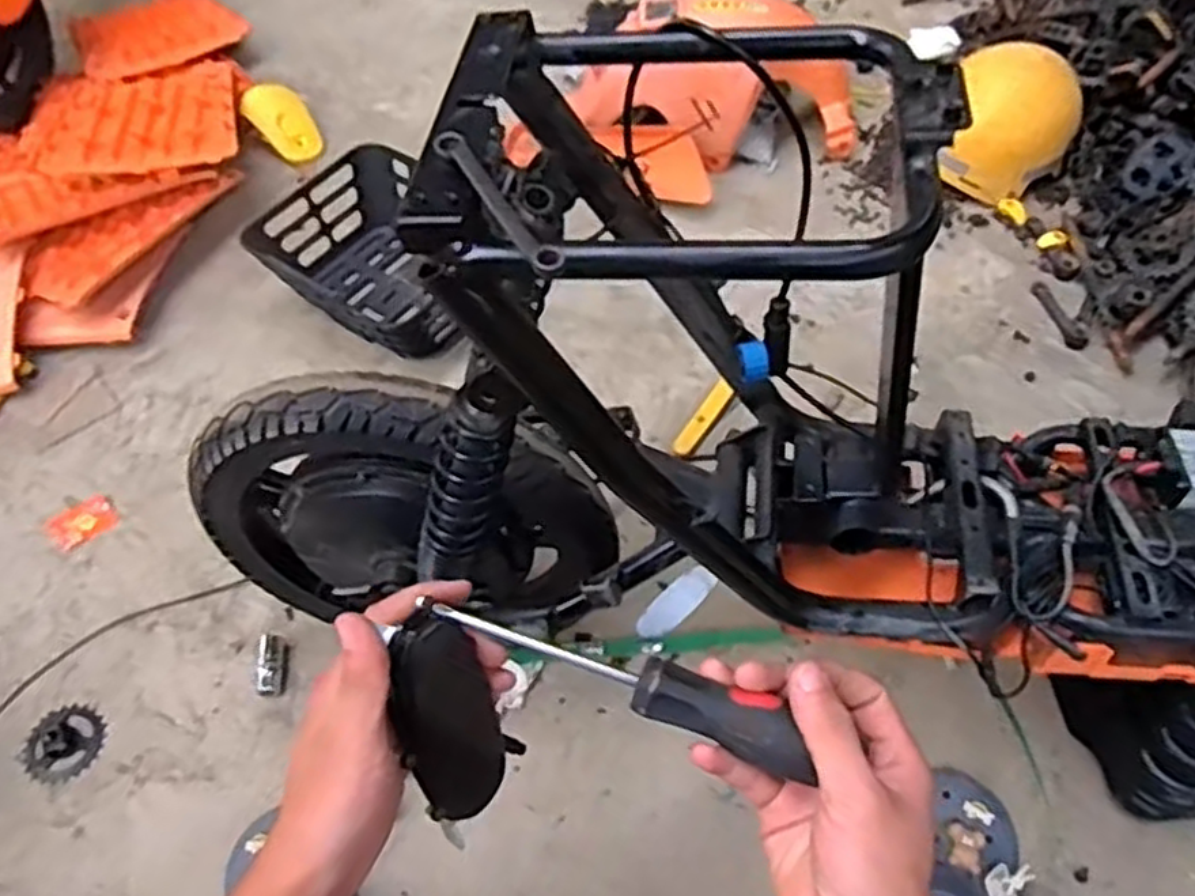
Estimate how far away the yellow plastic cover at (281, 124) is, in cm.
147.4
